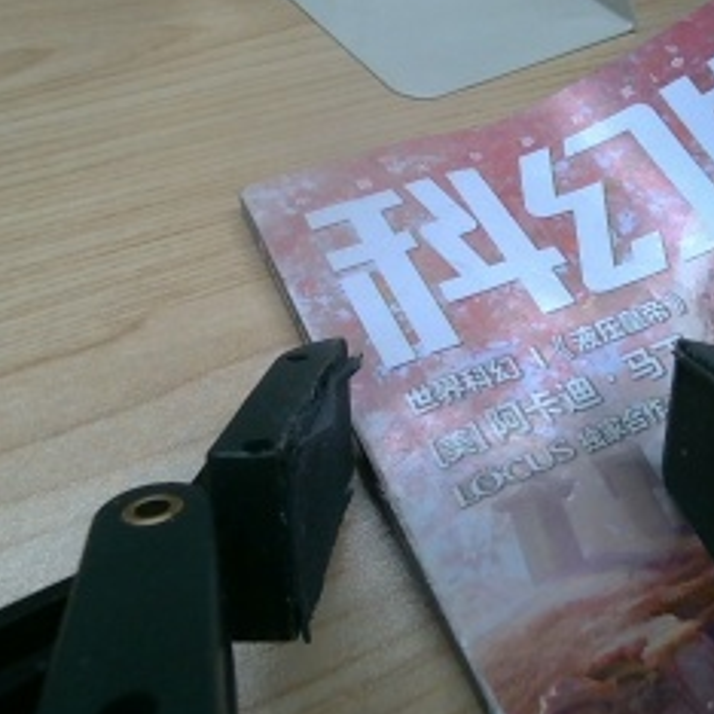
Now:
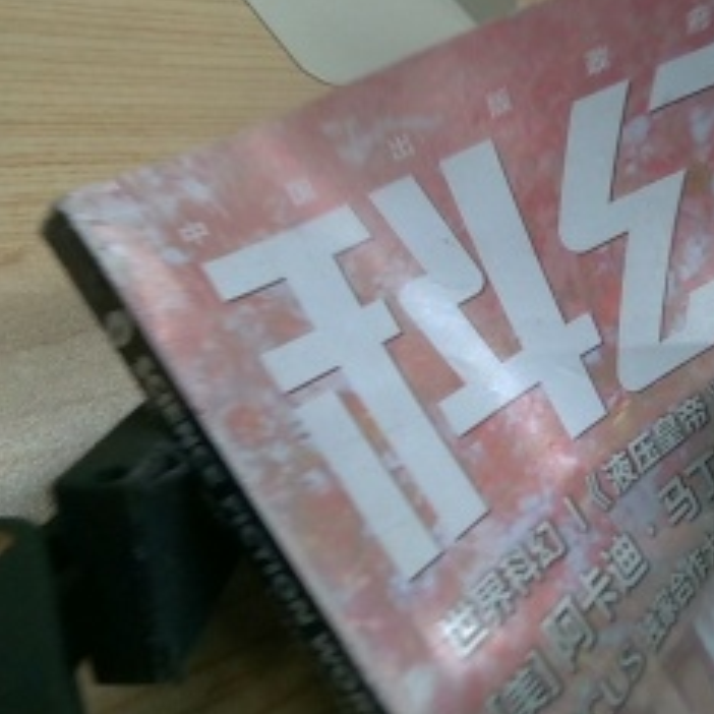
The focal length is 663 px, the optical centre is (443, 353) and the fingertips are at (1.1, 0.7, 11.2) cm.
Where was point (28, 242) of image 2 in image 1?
[146, 309]
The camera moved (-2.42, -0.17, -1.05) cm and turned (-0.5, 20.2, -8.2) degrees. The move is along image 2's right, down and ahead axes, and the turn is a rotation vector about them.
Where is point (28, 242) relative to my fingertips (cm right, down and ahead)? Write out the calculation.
Match in image 1: (146, 309)
Lens distortion: small
Without the rotation = (146, 309) rotated by (0.5, -20.2, 8.2) degrees = (-190, 217)
Parallax in x = -190 − 28 = -218 px
Pixels from centre = -190 − 443 = -633 px
Depth = (focal length × move right − pixels from centre × move ahead) ÷ parallax = (663 × (-2.42) − (-633) × (-1.05)) ÷ (-218) = (-1604.46 − 664.65) ÷ (-218) = -2269.11 ÷ (-218) = 10.4 cm
Right of the camera = (x − centre x) × depth ÷ focal length = (28 − 443) × 10.4 ÷ 663 = -6.5 cm
Down from the camera = (y − centre y) × depth ÷ focal length = (242 − 353) × 10.4 ÷ 663 = -1.7 cm
From the fingertips = (right, down, depth) − fingertips = (-6.5, -1.7, 10.4) − (1.1, 0.7, 11.2) = (-7.6, -2.4, -0.8) cm
Is that point where the fingertips would close? no
